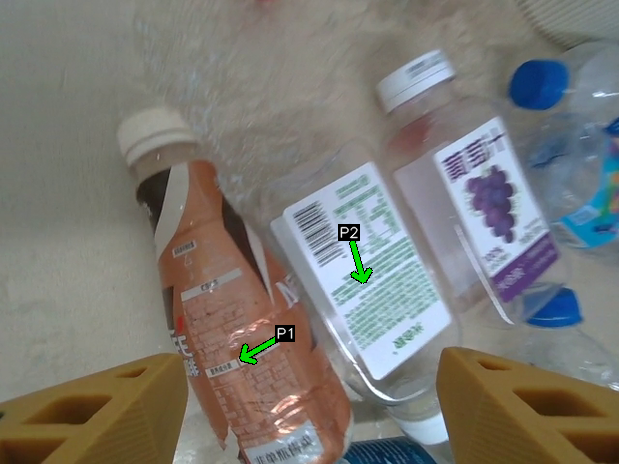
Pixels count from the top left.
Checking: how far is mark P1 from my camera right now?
around 14.4 centimetres

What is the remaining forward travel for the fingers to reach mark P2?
around 8.1 centimetres

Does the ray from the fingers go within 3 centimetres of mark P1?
no

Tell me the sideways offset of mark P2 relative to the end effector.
right by 2.6 centimetres

